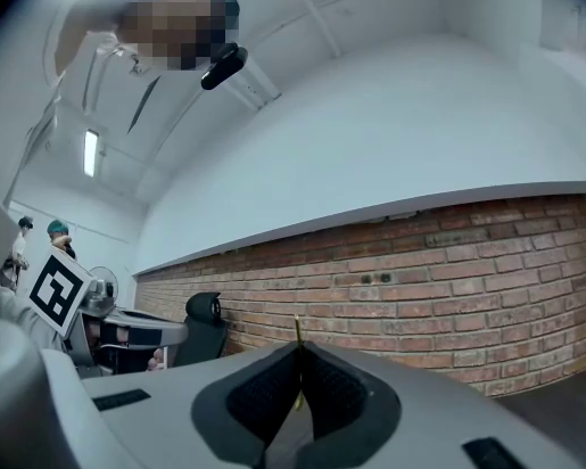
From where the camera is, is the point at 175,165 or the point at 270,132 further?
the point at 175,165

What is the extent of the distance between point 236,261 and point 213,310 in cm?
34.3

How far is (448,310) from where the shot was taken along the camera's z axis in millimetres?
387

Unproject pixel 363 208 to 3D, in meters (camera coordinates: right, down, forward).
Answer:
(0.240, -0.092, 0.562)

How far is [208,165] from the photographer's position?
1.604 m

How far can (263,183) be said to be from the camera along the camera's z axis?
0.929 meters

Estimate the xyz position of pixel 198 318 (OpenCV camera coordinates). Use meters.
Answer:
(-0.546, 0.459, 0.846)

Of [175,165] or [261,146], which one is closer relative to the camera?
[261,146]

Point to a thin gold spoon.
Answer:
[298,334]

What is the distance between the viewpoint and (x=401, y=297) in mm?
491

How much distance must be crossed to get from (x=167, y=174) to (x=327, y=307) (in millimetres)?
3372

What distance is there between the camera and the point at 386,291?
1.726 ft

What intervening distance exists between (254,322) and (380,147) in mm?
984

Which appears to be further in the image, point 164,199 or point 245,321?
point 164,199

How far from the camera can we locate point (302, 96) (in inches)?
44.01

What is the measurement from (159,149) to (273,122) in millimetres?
2188

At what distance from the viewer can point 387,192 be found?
52.3 cm

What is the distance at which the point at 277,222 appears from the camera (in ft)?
2.498
